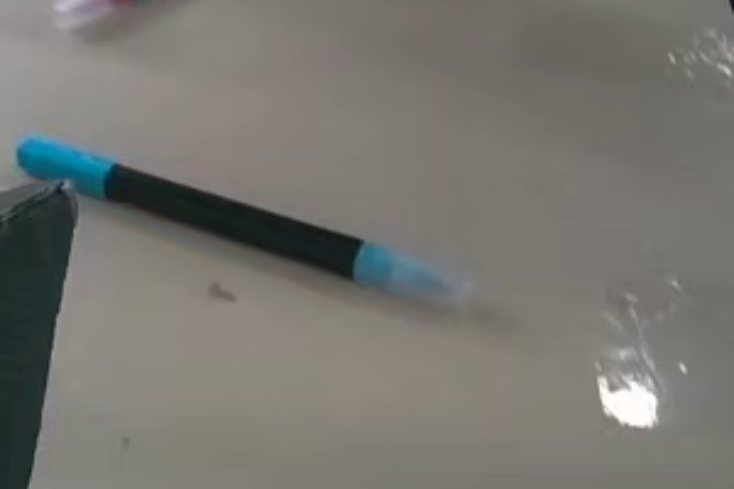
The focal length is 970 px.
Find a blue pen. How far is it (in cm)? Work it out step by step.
Location: (370, 262)
Endpoints: (19, 152), (466, 295)
Apparent span = √((466 − 19)² + (295 − 152)²) = 469 px
True span ≈ 13.8 cm
Distance from the camera = focal length × true span / apparent span = 970 × 13.8 / 469 = 28.5 cm
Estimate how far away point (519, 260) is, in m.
0.279
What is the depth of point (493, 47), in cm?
36.2
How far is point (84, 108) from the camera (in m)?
0.318
